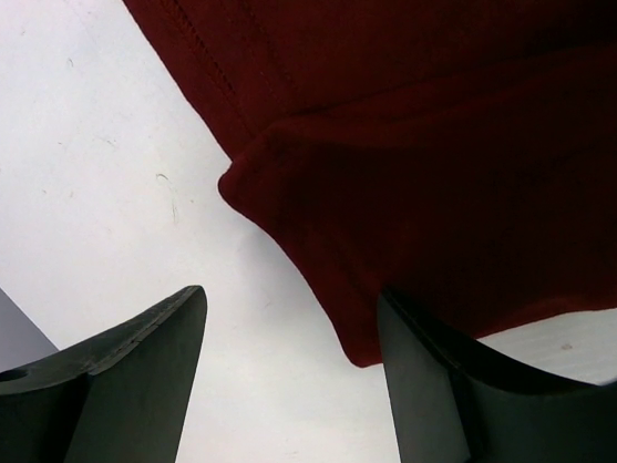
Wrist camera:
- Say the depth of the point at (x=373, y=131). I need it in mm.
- In this image, the depth of the point at (x=373, y=131) is roughly 125 mm.
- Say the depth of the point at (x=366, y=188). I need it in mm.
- In this image, the depth of the point at (x=366, y=188) is roughly 136 mm.
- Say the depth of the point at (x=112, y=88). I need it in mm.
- In this image, the depth of the point at (x=112, y=88) is roughly 165 mm.
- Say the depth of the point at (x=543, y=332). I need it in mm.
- In this image, the depth of the point at (x=543, y=332) is roughly 139 mm.
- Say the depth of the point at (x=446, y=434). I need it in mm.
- In this image, the depth of the point at (x=446, y=434) is roughly 76 mm.
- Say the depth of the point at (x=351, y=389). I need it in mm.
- In this image, the depth of the point at (x=351, y=389) is roughly 191 mm.
